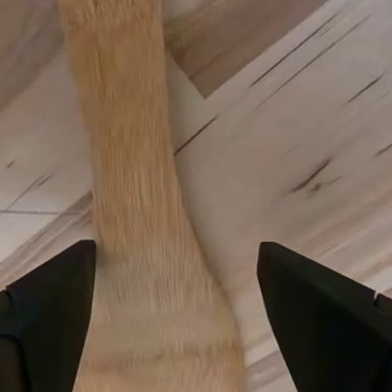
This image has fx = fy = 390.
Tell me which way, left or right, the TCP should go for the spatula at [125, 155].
Left
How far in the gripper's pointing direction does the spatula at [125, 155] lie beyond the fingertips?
0.3 inches
